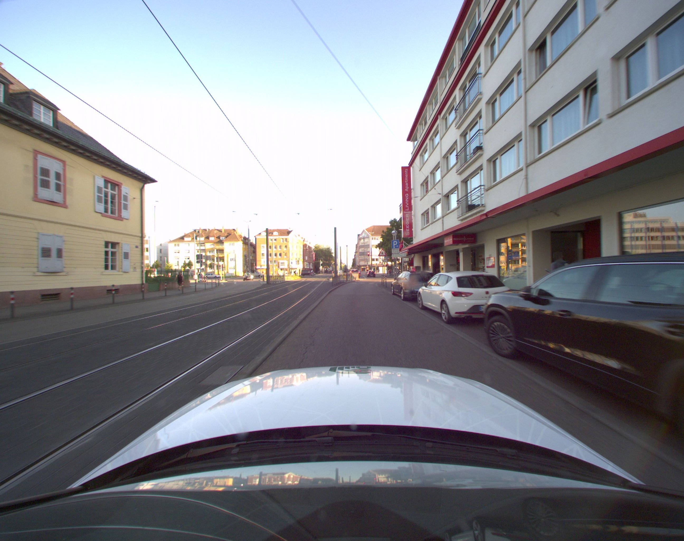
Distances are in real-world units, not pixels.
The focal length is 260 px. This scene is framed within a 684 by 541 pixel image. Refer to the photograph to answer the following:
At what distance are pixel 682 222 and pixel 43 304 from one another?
83.7 feet

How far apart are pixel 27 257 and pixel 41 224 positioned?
1864 mm

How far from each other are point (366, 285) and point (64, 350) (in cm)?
2217

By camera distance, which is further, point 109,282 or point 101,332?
point 109,282

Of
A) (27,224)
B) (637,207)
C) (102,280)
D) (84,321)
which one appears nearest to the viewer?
(637,207)

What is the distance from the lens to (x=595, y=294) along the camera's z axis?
2.76 m

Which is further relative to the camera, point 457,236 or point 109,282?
point 109,282

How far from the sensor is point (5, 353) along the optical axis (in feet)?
16.2

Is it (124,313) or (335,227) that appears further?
(335,227)

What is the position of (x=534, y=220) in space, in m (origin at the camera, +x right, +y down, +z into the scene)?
(6.97, -1.76, 9.51)

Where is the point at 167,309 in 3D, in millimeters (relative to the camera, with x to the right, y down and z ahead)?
(-7343, 1656, 10478)

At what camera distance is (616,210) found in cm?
657

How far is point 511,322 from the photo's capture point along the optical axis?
4046 millimetres

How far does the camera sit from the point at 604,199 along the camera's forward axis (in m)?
6.86

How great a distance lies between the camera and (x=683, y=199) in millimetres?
5261

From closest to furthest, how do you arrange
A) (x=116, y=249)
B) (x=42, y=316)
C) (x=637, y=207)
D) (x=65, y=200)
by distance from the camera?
(x=637, y=207) < (x=42, y=316) < (x=65, y=200) < (x=116, y=249)

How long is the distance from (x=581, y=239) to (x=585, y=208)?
3.11 meters

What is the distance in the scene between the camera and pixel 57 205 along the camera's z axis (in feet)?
46.5

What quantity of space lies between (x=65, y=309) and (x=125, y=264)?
773 centimetres

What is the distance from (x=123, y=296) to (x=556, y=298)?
22409 millimetres

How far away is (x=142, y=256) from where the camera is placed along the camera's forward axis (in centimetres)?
1995

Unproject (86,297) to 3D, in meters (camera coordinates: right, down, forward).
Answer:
(-15.90, 1.69, 15.61)

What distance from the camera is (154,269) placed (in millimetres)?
21159
